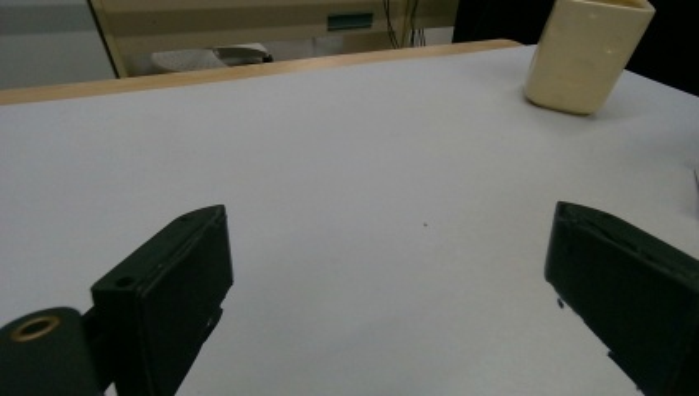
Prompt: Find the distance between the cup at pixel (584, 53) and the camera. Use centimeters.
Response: 35.5 cm or so.

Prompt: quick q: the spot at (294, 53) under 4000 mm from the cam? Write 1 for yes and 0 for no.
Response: 1

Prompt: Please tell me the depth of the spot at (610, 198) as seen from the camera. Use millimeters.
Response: Close to 284 mm.

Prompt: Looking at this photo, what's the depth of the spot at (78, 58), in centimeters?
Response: The depth is 115.8 cm.

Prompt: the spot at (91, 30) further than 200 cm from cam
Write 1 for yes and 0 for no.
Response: 0

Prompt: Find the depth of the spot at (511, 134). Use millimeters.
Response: The camera is 357 mm from the spot at (511, 134).

